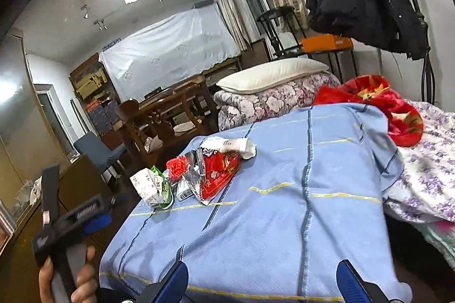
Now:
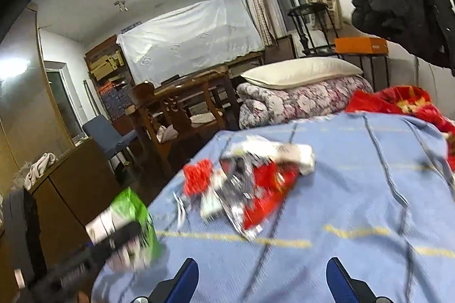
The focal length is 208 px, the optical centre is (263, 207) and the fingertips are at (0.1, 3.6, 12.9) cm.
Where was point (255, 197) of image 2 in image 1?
[209, 177]
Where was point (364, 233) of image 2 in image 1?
[276, 188]
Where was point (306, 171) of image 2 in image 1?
[246, 156]
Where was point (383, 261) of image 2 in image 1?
[289, 204]
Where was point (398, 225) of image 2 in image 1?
[302, 180]
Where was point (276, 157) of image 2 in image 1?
[222, 149]
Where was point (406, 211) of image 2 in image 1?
[308, 170]
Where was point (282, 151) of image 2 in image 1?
[226, 144]
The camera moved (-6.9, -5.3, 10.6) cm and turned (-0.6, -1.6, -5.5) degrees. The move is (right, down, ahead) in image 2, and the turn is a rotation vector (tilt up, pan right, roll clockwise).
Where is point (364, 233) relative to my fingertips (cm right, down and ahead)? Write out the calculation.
In image 1: (276, 188)
Lens distortion: too large to triangulate
Depth by eye ~ 18.4 cm
Right of the camera ~ 9.8 cm
Down from the camera ~ 2.6 cm
From the fingertips = (right, down, depth) - fingertips = (9.8, 2.6, 18.4) - (0.1, 3.6, 12.9) = (9.7, -1.0, 5.5) cm
Between the fingers? no
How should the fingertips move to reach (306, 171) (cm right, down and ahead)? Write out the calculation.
In image 1: (246, 156)
Lens distortion: small
With the camera's turn undone = (246, 156) rotated by (0.6, 1.6, 5.5) degrees = (257, 153)
Shift in x = 257 - 306 = -49 px
Pixels from centre = 257 - 263 = -6 px
Depth = (focal length * move right - pixels from centre * move ahead) / shift = (208 * (-6.9) - (-6) * 10.6) / (-49) = (-1435.2 - (-63.6)) / (-49) = -1371.6 / (-49) = 28.0 cm
Right of the camera ~ 6.0 cm
Down from the camera ~ -5.0 cm
From the fingertips = (right, down, depth) - fingertips = (6.0, -5.0, 28.0) - (0.1, 3.6, 12.9) = (5.9, -8.6, 15.1) cm
Between the fingers? no
